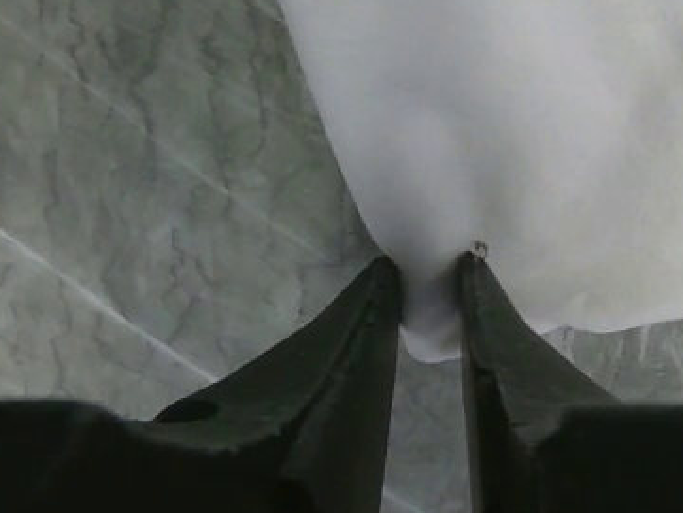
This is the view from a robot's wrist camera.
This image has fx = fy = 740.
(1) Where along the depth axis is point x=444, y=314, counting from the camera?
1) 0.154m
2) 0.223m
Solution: 1
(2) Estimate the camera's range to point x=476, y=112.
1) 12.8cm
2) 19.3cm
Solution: 1
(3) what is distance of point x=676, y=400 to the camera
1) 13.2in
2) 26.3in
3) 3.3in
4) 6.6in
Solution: 4
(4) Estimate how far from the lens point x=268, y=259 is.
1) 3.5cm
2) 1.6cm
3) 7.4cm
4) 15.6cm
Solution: 4
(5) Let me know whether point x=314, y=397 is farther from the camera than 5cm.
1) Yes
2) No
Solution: 1
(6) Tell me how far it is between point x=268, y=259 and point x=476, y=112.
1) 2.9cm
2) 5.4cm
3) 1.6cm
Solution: 2
